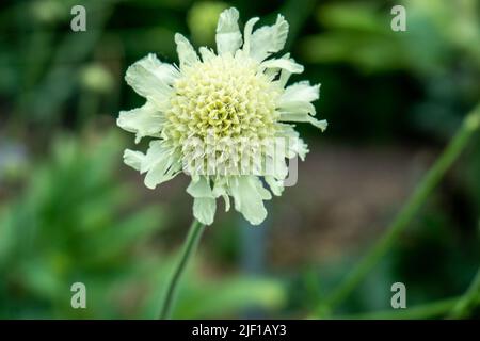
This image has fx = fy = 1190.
> The ruffled petal at (152, 79) — how wide is it in reality? I need it in inches. Leave out the unit.
0.4
> How long is the pale yellow center at (222, 101), measured along its longest visible side? I need it in inches. Leave out the unit.
1.1
> What's the depth of the pale yellow center at (222, 101) in this frame? I need it in inches. Leave out the unit.
11.1
> Please report the distance between the lens and the ruffled petal at (152, 79). I need it in inches. Leave out the unit.
10.9
